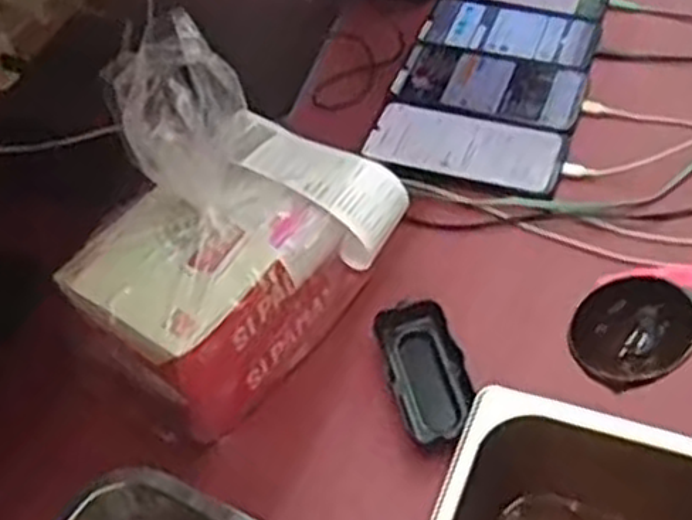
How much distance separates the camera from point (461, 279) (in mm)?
729

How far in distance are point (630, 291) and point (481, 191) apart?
16.54 inches

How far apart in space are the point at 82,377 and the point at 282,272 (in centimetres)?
18.9

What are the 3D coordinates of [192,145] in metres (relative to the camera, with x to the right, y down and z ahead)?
(-0.093, -0.071, 0.601)

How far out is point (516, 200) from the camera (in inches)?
29.62

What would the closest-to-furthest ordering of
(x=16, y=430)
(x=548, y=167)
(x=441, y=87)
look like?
1. (x=16, y=430)
2. (x=548, y=167)
3. (x=441, y=87)

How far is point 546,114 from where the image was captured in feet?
2.651

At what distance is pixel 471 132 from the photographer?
0.802m

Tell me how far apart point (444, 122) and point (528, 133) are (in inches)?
2.90

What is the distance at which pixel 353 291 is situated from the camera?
73.1 cm

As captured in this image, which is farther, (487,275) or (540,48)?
(540,48)

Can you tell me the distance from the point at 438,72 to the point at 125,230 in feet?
1.175

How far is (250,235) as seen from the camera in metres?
0.618

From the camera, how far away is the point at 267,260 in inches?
23.80

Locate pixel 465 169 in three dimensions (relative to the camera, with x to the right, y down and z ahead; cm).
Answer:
(10.0, -7.6, 78.2)

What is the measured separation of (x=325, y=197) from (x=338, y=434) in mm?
167

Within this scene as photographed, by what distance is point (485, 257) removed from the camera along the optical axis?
73.5 cm

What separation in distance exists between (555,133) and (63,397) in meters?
0.435

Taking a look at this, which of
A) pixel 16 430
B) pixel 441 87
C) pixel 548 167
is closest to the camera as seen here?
pixel 16 430

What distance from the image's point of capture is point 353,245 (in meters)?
0.626

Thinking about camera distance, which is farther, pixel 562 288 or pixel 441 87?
pixel 441 87

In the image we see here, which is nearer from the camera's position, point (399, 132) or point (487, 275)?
point (487, 275)

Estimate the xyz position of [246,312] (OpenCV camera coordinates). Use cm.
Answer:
(-6.0, 3.2, 60.1)
